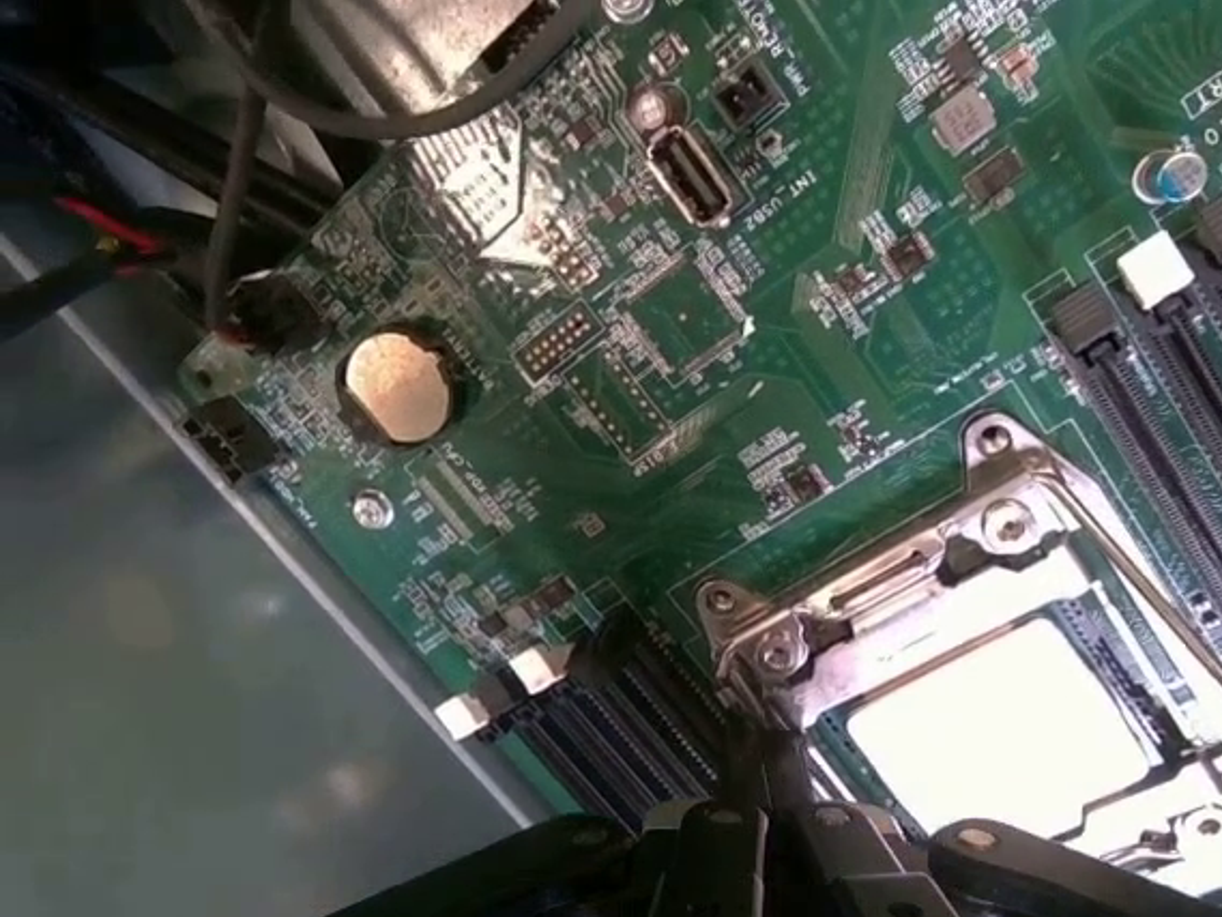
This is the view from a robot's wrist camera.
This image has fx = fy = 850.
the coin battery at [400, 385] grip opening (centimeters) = 2.0
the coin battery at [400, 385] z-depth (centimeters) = 14.8
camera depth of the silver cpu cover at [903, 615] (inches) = 5.7
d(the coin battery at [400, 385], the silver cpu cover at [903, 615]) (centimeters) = 9.6
